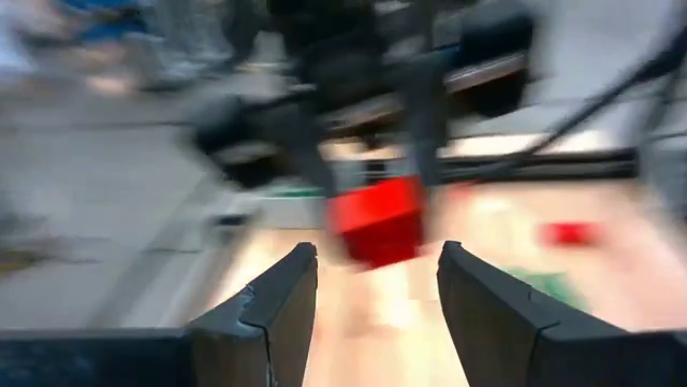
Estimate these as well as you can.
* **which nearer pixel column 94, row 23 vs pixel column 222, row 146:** pixel column 222, row 146
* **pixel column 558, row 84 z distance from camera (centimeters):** 277
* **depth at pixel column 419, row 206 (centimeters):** 13
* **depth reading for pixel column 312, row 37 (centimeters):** 17
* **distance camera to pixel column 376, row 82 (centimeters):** 18
